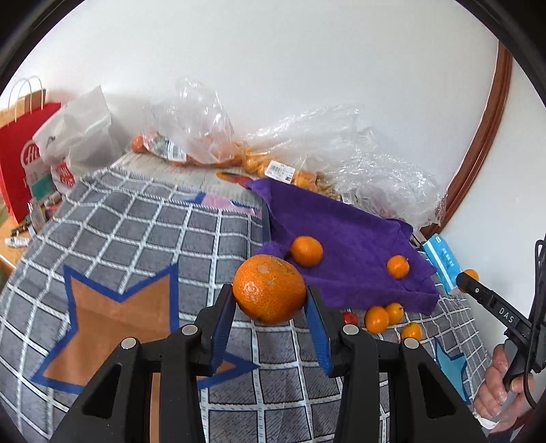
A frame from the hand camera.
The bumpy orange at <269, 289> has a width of 0.039 m.
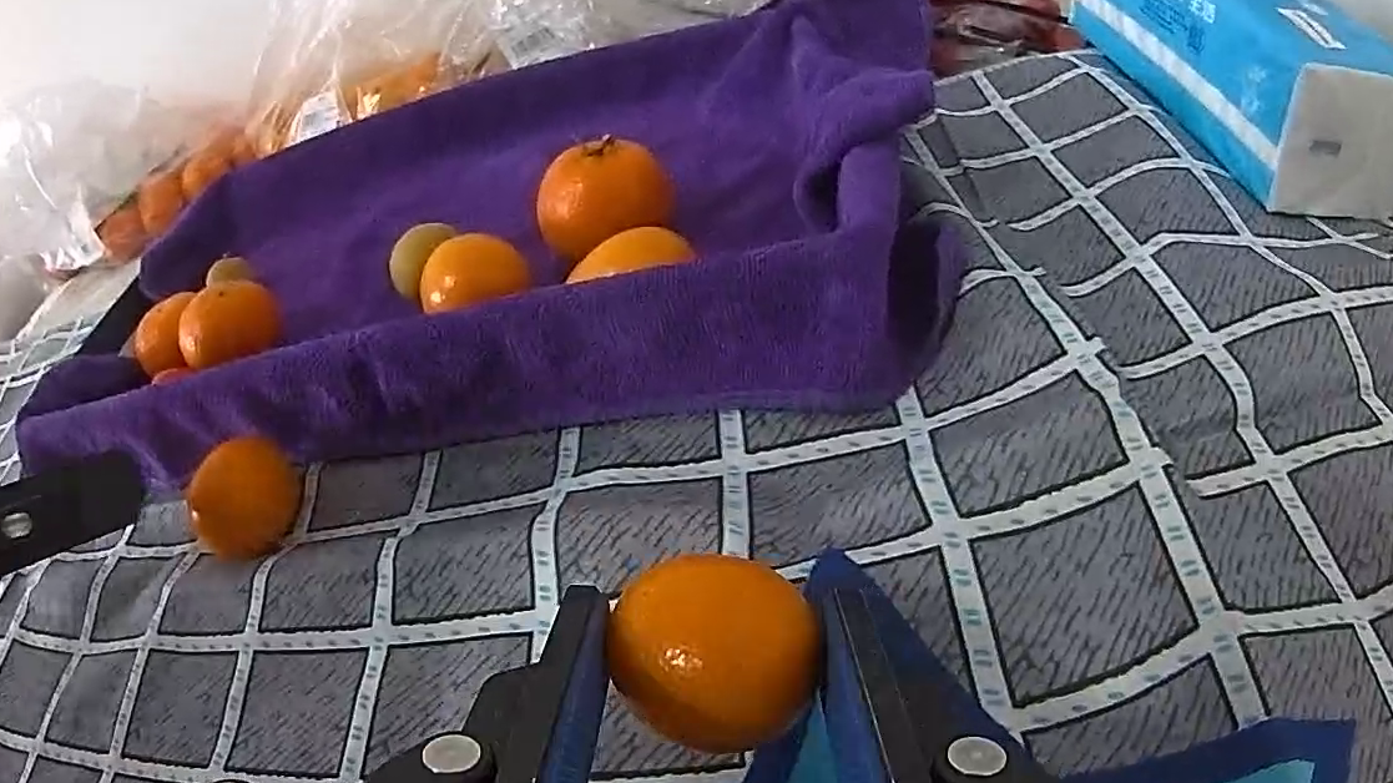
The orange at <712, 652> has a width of 0.031 m.
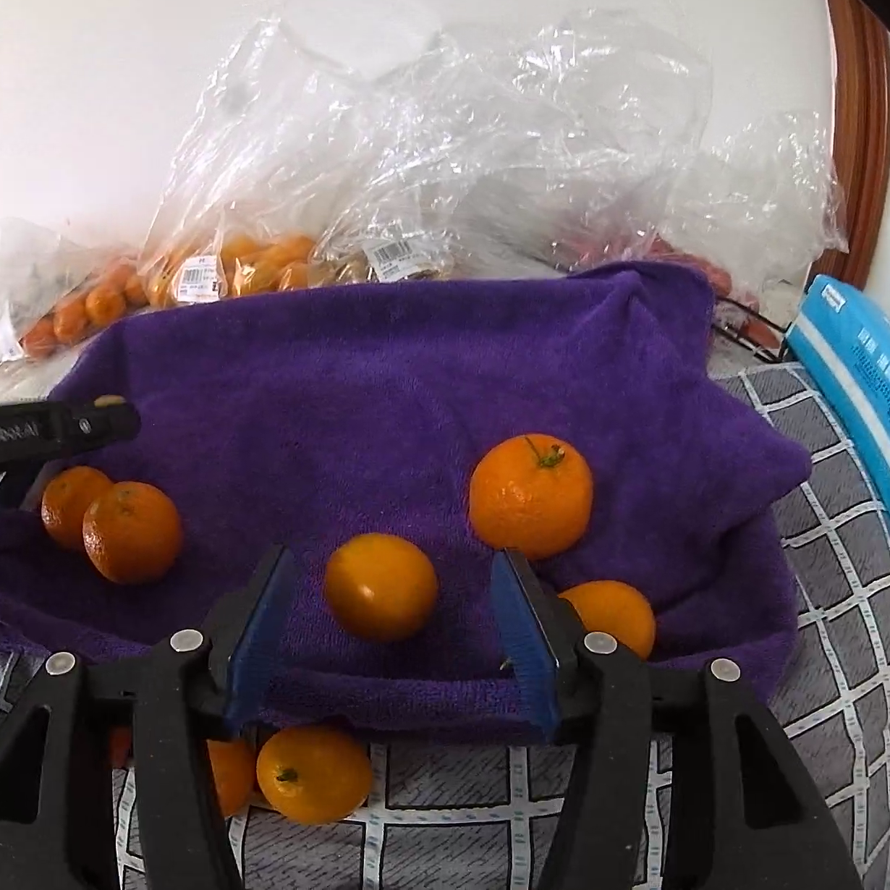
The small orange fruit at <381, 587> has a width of 0.034 m.
